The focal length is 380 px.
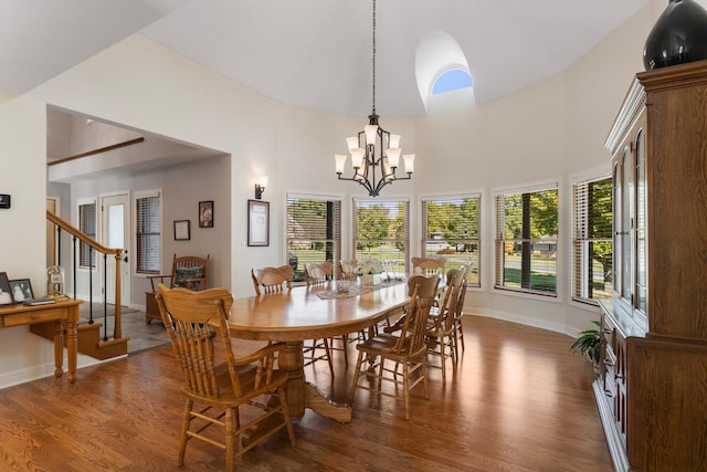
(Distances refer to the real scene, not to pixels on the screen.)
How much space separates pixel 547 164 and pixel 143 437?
5.37 meters

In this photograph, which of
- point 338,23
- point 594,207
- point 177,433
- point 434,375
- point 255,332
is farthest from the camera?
point 338,23

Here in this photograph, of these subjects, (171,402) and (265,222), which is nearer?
(171,402)

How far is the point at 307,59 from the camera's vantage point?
5668 millimetres

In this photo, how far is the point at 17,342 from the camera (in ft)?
10.9

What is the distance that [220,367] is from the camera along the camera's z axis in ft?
7.63

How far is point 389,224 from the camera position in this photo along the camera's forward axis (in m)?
6.77

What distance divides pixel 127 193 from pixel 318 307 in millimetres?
5804

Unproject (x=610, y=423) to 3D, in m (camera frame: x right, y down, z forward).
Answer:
(1.55, 1.14, 2.30)

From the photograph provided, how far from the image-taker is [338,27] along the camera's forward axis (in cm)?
546

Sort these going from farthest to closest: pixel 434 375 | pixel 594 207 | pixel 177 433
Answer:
pixel 594 207 > pixel 434 375 > pixel 177 433

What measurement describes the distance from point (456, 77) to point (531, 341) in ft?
14.0

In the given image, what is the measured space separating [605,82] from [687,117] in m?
3.14

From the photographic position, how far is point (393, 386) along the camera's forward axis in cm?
319

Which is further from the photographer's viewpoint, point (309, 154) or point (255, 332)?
point (309, 154)

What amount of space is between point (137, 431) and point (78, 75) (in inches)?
129

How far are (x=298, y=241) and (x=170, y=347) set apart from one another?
260 cm

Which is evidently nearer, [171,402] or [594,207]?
[171,402]

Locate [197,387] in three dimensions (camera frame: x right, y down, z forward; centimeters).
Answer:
(-84, 81, 204)

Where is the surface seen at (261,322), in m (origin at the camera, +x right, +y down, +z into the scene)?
(-0.53, 0.49, 2.18)

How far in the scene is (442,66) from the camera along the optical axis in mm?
6379

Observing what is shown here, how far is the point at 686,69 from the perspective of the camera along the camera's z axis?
65.5 inches

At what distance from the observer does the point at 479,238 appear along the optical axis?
609 centimetres
